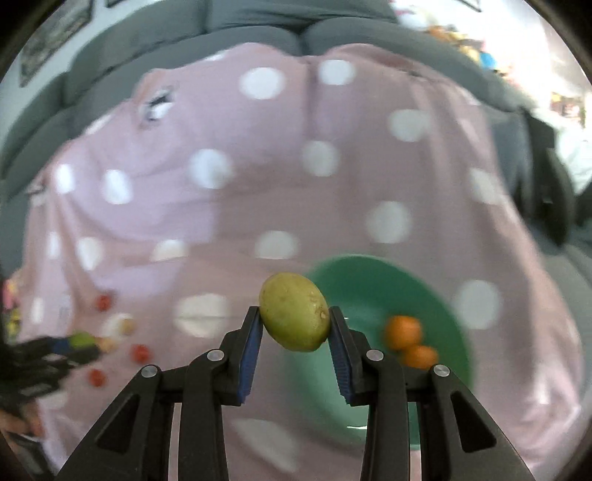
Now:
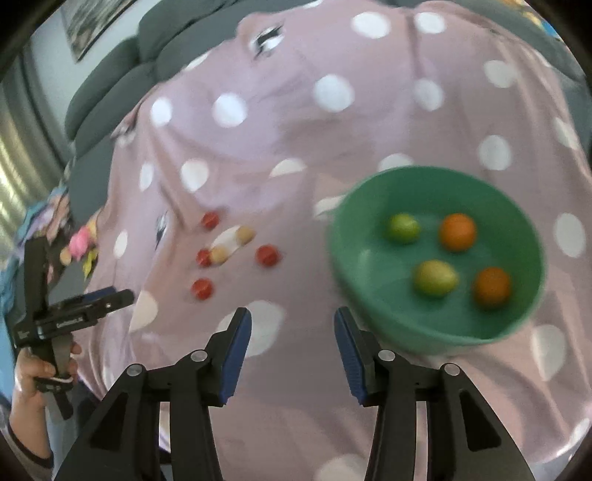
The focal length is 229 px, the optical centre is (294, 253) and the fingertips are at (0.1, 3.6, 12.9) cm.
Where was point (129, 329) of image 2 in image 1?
[51, 409]
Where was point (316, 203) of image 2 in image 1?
[181, 305]
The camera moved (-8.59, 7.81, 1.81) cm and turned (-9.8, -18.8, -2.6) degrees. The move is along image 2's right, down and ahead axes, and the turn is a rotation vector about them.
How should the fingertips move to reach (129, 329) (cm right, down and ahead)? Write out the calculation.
Match in image 1: (51, 409)
Lens distortion: too large to triangulate
Depth by eye ≈ 24.4 cm
Right of the camera ≈ -23.0 cm
Down from the camera ≈ 10.6 cm
From the fingertips = (right, down, depth) − fingertips = (-23.0, 10.6, 24.4) − (0.1, 3.6, 12.9) = (-23.1, 7.0, 11.5) cm
Would the fingertips close on that exact spot? no
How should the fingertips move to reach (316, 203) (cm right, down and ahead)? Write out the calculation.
Match in image 1: (181, 305)
Lens distortion: too large to triangulate
Depth by eye ≈ 29.4 cm
Right of the camera ≈ 2.9 cm
Down from the camera ≈ -6.6 cm
From the fingertips = (right, down, depth) − fingertips = (2.9, -6.6, 29.4) − (0.1, 3.6, 12.9) = (2.8, -10.2, 16.5) cm
Would the fingertips close on that exact spot? no
